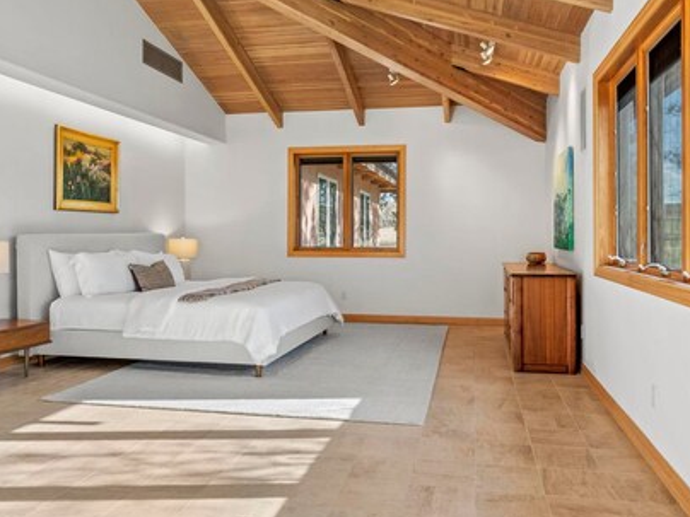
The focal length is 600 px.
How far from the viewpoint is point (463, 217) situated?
768cm

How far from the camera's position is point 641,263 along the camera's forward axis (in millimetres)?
3473

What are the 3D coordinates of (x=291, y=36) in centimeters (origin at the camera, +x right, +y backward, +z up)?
(-60, -663, 249)

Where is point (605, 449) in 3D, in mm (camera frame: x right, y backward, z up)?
(1383, -3159, -1012)

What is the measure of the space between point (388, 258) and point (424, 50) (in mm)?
2933

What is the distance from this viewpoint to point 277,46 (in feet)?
22.4

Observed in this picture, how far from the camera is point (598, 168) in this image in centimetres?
424

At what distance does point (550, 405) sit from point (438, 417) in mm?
834

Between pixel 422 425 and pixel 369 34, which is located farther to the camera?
pixel 369 34

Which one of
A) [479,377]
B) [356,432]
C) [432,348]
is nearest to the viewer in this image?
[356,432]

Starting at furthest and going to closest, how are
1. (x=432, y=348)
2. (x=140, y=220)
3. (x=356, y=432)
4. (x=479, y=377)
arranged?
(x=140, y=220) → (x=432, y=348) → (x=479, y=377) → (x=356, y=432)

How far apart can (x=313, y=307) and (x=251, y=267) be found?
265 cm

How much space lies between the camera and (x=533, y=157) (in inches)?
293

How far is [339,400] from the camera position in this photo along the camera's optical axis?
13.8ft

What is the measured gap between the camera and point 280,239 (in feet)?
27.2

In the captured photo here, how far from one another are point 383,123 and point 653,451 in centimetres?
578

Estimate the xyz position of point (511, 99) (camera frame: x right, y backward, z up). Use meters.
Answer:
(1.90, -6.68, 1.81)

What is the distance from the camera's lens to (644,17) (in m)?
3.02

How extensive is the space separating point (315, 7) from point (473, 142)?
11.1 feet

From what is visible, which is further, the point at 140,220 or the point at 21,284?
the point at 140,220

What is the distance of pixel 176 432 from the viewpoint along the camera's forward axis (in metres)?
3.59

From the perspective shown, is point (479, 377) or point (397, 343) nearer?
point (479, 377)

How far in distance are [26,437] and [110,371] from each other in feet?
5.72
